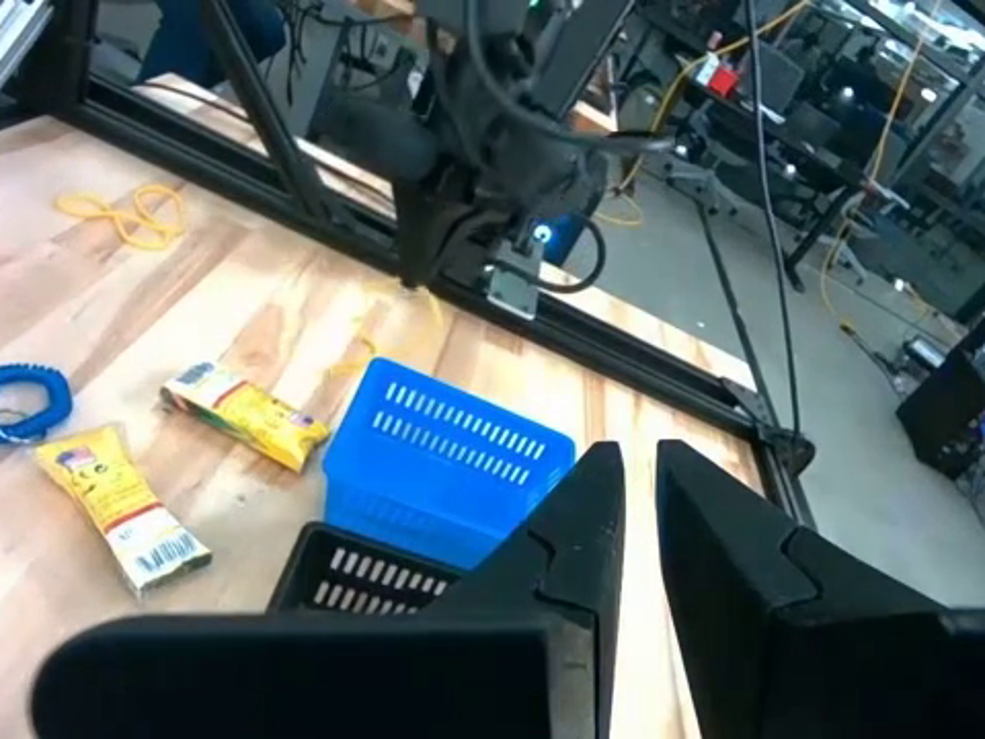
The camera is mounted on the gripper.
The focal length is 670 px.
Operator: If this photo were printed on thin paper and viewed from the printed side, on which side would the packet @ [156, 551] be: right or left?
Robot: left
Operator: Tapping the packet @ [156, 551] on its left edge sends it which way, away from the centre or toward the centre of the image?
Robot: toward the centre
